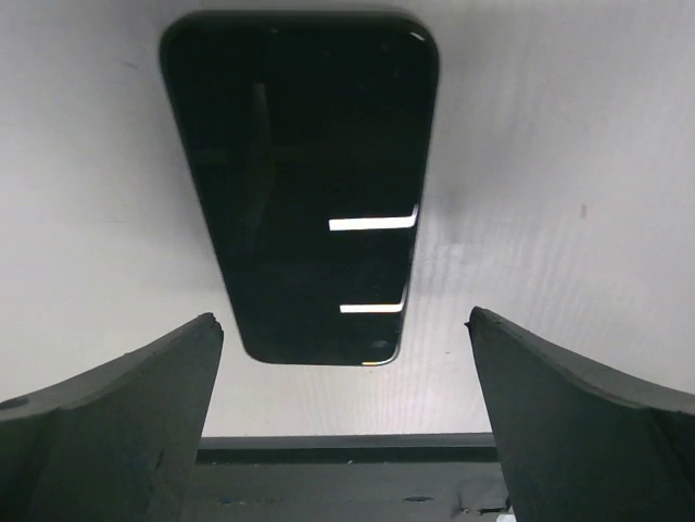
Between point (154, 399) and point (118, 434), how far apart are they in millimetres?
15

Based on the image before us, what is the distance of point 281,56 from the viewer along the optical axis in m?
0.11

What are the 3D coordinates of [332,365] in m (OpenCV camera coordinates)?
(-0.008, 0.047, 0.202)

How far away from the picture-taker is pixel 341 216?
14.0cm

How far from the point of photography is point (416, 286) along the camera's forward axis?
6.72 inches

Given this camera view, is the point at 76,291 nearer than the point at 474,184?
No

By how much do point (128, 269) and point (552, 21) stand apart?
6.47 inches

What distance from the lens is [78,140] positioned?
130mm

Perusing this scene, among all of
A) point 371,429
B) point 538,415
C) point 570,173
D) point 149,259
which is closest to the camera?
point 538,415

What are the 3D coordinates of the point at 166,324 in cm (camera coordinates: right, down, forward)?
(-8.3, 2.6, 19.2)

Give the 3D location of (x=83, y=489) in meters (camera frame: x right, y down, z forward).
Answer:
(-0.046, 0.038, 0.072)

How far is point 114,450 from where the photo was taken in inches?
3.21

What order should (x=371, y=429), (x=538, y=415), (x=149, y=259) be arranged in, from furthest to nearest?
(x=371, y=429)
(x=149, y=259)
(x=538, y=415)

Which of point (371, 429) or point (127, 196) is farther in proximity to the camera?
point (371, 429)

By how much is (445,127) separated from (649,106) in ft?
0.19

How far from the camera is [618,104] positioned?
118 mm

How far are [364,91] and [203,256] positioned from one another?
8.9cm

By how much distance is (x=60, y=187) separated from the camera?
0.14m

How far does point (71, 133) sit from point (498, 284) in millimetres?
158

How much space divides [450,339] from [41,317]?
7.34 inches

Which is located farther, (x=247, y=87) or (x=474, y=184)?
(x=474, y=184)

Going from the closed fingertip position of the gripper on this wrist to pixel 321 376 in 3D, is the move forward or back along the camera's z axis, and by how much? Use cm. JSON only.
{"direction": "forward", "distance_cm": 6.9}

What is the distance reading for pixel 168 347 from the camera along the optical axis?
0.354 ft

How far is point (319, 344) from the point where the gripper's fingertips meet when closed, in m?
0.04

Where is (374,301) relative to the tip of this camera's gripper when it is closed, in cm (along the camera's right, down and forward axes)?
(1.1, -0.4, 1.9)

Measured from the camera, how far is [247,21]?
10.1cm

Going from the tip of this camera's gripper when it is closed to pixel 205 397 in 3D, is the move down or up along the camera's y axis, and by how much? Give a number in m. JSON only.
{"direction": "down", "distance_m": 0.023}
